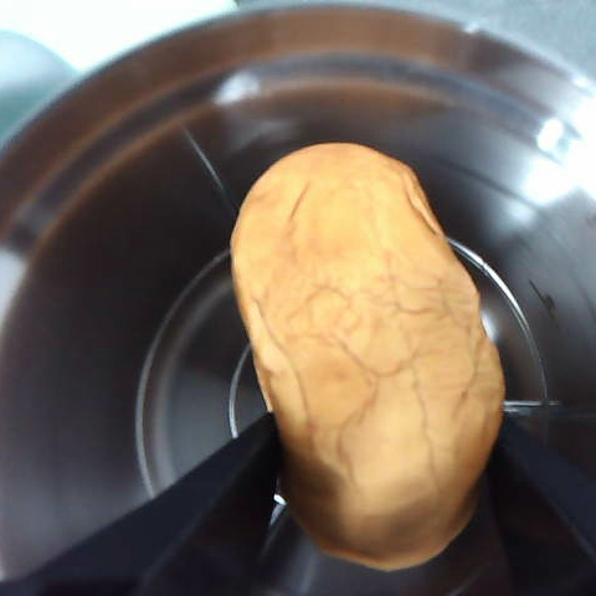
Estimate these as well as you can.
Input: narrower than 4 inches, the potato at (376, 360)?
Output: yes
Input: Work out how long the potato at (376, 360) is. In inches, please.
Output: about 3.4 inches
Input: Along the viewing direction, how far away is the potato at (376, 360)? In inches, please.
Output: about 4.0 inches
